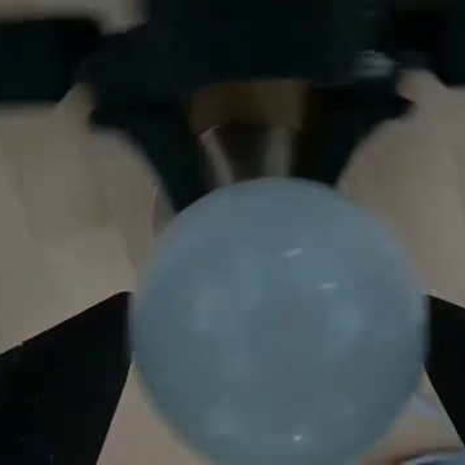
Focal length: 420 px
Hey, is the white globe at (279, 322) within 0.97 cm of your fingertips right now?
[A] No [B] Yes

[A] No

